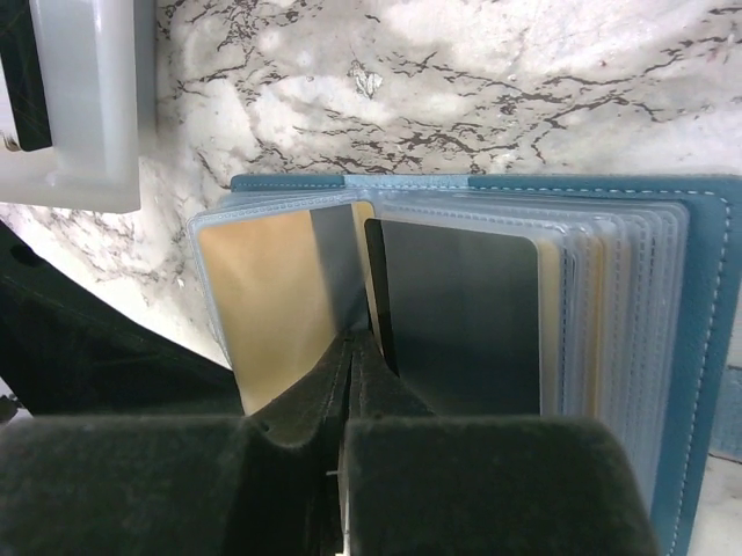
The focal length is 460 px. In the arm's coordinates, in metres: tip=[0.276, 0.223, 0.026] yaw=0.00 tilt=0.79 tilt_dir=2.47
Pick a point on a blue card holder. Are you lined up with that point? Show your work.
Blue card holder: at (712, 197)
Going straight down, the gripper lands at: (380, 325)
Gap right in the picture ~ 0.083 m
Gap up in the picture ~ 0.056 m
Picture right, in the arm's axes = (cos(yaw), sin(yaw)) = (cos(0.00), sin(0.00)) = (1.000, 0.000)
Picture up, in the arm's axes = (-sin(yaw), cos(yaw)) = (0.000, 1.000)
Move = gap right * picture right + gap up * picture up = 0.083 * (1.000, 0.000) + 0.056 * (0.000, 1.000) = (0.083, 0.056) m
Goal = tip + move = (0.276, 0.223) + (0.083, 0.056) = (0.359, 0.279) m
Length of the move = sqrt(0.083**2 + 0.056**2) = 0.100 m
Lined up (within 0.02 m)? 0.100 >= 0.02, so no
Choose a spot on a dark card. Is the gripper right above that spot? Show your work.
Dark card: at (457, 290)
Going straight down, the gripper lands at: (380, 325)
Gap right in the picture ~ 0.040 m
Gap up in the picture ~ 0.032 m
Picture right, in the arm's axes = (cos(yaw), sin(yaw)) = (cos(0.00), sin(0.00)) = (1.000, 0.000)
Picture up, in the arm's axes = (-sin(yaw), cos(yaw)) = (0.000, 1.000)
Move = gap right * picture right + gap up * picture up = 0.040 * (1.000, 0.000) + 0.032 * (0.000, 1.000) = (0.040, 0.032) m
Goal = tip + move = (0.276, 0.223) + (0.040, 0.032) = (0.316, 0.255) m
Length of the move = sqrt(0.040**2 + 0.032**2) = 0.051 m
Lined up (within 0.02 m)? 0.051 >= 0.02, so no
